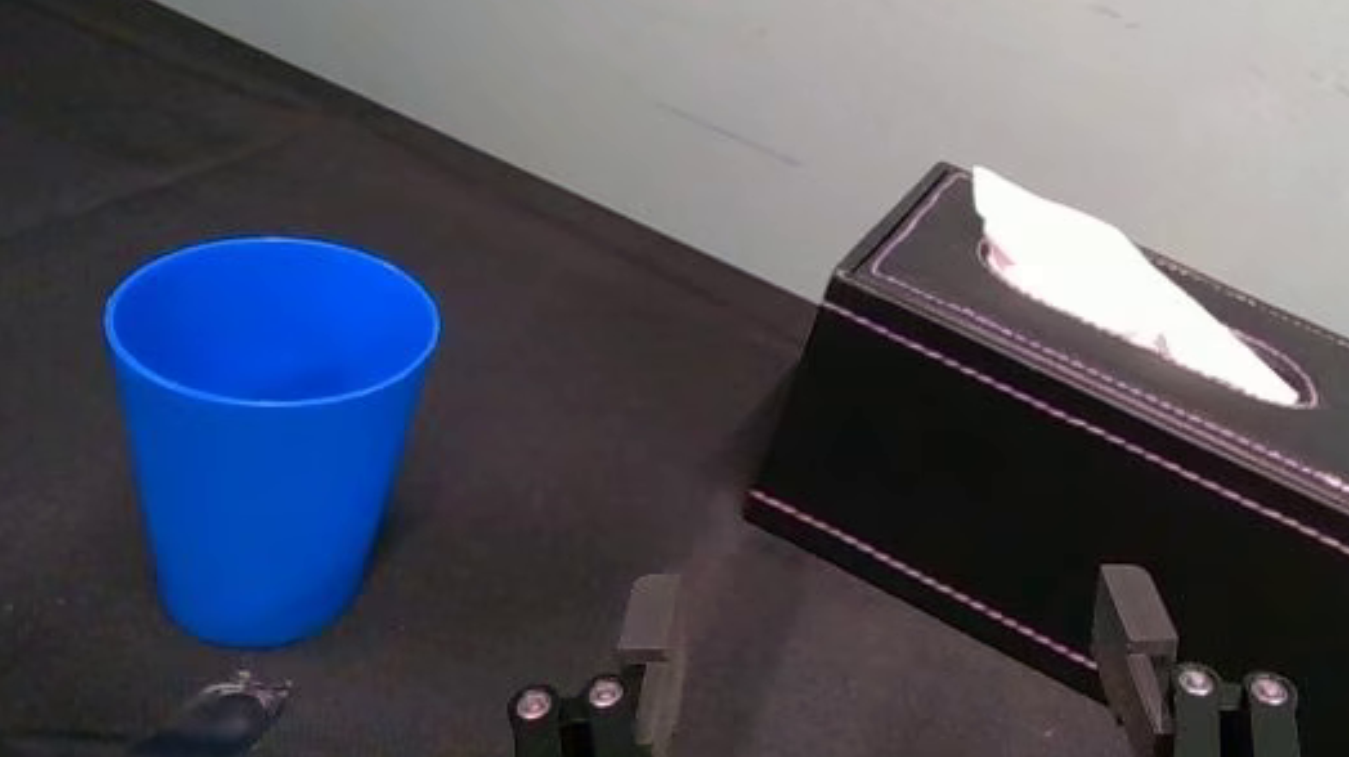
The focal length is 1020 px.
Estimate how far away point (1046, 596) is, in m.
0.298
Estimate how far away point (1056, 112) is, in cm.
63.8
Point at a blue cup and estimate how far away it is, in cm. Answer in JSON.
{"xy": [269, 356], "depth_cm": 25.3}
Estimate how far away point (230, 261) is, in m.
0.235
